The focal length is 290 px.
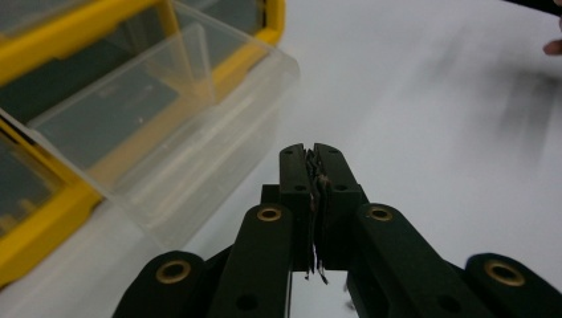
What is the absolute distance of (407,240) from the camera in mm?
65

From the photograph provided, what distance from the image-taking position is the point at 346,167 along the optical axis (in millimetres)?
94

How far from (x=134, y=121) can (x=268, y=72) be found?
94mm

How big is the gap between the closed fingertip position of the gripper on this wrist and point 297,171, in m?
0.021

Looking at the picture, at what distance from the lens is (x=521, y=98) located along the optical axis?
299mm

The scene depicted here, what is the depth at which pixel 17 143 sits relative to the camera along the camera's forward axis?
15.7cm

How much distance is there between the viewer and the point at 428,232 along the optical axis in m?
0.214

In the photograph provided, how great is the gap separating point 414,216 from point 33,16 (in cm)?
26.3

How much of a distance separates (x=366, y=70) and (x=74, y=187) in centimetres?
28.9

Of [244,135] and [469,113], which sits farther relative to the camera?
[469,113]

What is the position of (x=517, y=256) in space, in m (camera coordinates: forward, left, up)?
(0.206, -0.171, -0.070)

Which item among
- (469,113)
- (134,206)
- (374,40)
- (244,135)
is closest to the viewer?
(134,206)

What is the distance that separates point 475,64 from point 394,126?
0.152 metres

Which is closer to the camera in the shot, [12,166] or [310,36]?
[12,166]

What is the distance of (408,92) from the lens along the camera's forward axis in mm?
299

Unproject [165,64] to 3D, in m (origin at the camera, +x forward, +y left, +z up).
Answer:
(0.179, 0.073, 0.059)

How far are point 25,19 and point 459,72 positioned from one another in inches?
14.65

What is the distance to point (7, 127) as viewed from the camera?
0.474 feet

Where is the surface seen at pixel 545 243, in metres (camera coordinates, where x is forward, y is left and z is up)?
(0.212, -0.196, -0.062)

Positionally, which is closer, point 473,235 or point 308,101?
point 473,235

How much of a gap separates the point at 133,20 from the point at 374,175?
20.9cm

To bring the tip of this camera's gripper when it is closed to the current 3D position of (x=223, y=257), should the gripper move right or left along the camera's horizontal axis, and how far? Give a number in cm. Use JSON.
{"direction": "left", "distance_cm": 2.4}

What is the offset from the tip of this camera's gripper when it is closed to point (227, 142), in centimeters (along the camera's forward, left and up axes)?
(2.2, 3.5, 1.5)

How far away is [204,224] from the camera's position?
212 mm

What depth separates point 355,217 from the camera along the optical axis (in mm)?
75

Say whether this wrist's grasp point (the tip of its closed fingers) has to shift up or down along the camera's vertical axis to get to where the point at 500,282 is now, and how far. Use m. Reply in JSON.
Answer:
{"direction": "down", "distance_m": 0.017}

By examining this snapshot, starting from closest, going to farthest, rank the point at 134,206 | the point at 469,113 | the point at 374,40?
1. the point at 134,206
2. the point at 469,113
3. the point at 374,40
